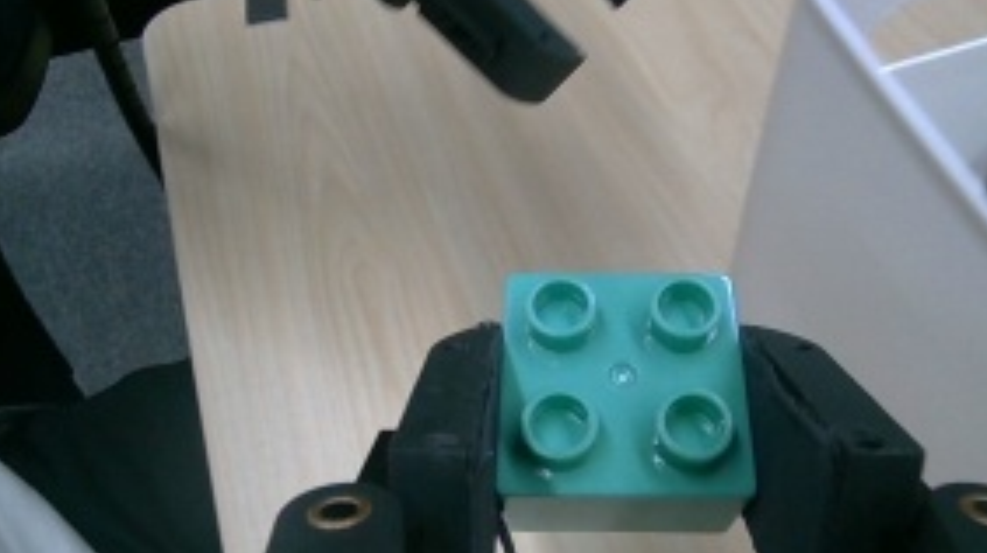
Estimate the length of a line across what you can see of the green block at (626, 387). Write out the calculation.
True size ≈ 3.5 cm
Endpoints: (626, 274), (626, 530)
Size in pixels = 530 − 274 = 256 px
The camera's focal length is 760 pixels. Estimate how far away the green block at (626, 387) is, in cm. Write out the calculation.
Depth = focal length × true size / size in pixels = 760 × 3.5 / 256 = 10.4 cm
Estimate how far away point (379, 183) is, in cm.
33.1
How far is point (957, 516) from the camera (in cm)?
6.7
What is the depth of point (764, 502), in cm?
8.7
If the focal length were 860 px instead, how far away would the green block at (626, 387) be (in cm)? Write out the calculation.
Depth = focal length × true size / size in pixels = 860 × 3.5 / 256 = 11.8 cm
